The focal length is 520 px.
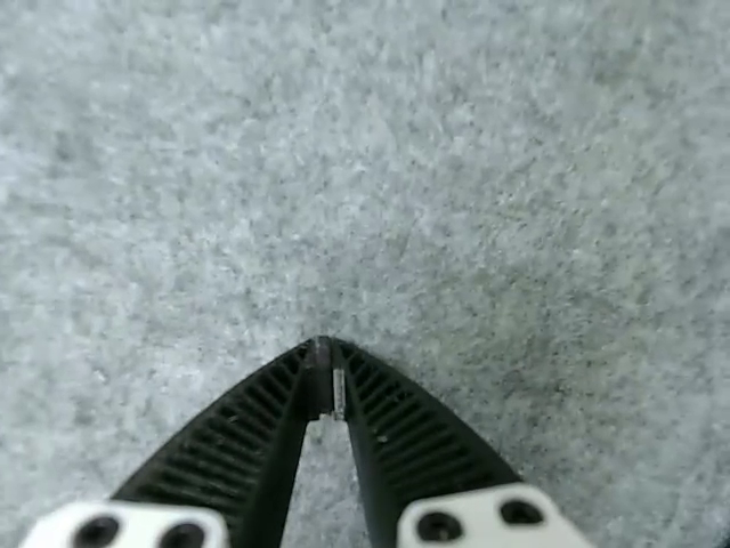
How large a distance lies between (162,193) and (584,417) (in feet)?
0.383

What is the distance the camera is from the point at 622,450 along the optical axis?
0.136 m

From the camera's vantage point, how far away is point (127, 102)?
0.111 metres

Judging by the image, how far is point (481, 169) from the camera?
0.383ft

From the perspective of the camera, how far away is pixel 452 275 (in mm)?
123

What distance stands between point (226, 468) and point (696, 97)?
123 mm

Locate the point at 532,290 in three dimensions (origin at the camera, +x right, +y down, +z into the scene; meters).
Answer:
(0.043, 0.006, 0.124)

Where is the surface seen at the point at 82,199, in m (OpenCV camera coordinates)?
(-0.059, -0.015, 0.115)

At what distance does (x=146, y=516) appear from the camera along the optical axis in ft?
0.238

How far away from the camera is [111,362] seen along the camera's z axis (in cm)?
12.5

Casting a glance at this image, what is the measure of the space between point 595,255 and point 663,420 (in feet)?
0.163

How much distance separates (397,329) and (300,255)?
3.0 cm

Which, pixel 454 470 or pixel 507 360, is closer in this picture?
pixel 454 470

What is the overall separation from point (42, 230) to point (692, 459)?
0.172 meters

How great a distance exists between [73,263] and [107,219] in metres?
0.013

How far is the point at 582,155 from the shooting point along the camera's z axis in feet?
0.383

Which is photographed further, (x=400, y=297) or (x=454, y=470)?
(x=400, y=297)

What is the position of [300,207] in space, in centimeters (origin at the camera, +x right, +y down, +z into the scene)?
(-1.2, -1.4, 11.7)

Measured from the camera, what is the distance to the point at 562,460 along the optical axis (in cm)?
13.6

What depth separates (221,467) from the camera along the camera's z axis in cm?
8.6

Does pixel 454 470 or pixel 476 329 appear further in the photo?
pixel 476 329
